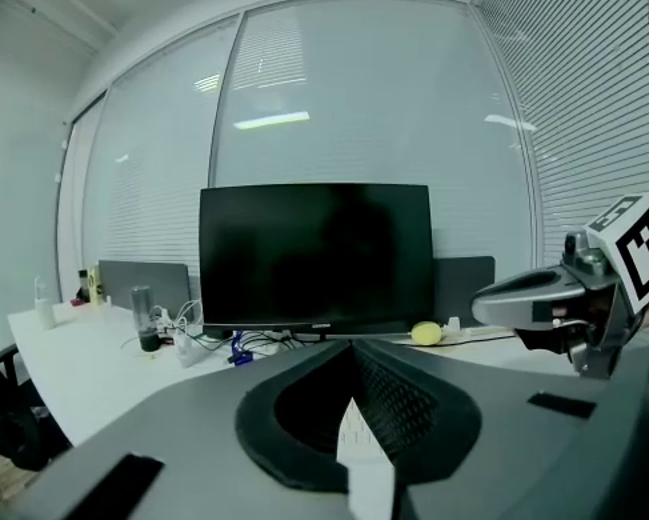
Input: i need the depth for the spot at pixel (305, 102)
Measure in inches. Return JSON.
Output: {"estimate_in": 26.1}
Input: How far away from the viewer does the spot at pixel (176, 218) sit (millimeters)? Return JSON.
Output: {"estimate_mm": 797}
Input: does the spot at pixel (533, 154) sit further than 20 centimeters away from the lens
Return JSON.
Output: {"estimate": true}
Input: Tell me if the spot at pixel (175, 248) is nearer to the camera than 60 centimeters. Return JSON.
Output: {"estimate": false}
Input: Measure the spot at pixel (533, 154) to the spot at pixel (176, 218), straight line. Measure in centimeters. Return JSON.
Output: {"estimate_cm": 154.3}
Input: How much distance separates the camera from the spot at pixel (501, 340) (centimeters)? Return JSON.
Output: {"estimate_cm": 46.4}
